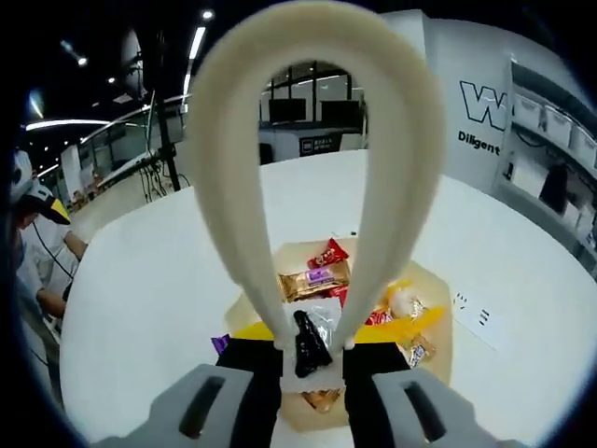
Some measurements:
camera depth of the surface at column 323, row 334 = 0.133 m
the surface at column 312, row 170 → the surface at column 253, row 335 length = 0.561 m
d(the surface at column 337, row 220, the surface at column 160, row 319) = 0.306 m
more remote of the surface at column 253, row 335 and the surface at column 160, row 319 = the surface at column 160, row 319
